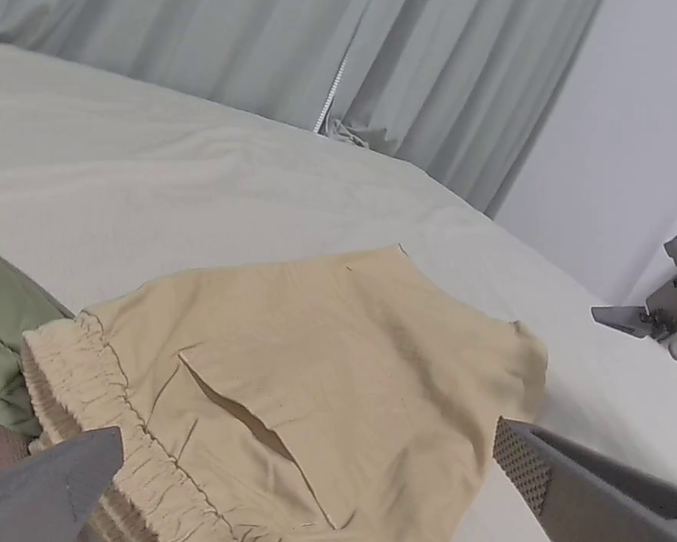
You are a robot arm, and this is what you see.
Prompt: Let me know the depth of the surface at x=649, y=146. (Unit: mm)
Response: Looks like 1796 millimeters.

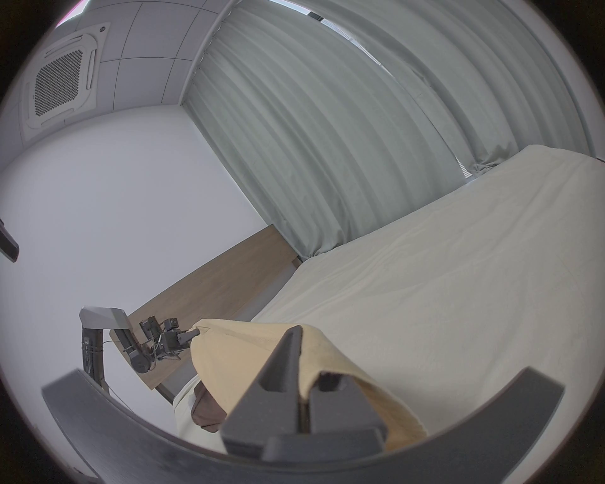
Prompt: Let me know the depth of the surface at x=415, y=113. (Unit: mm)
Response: Looks like 642 millimeters.

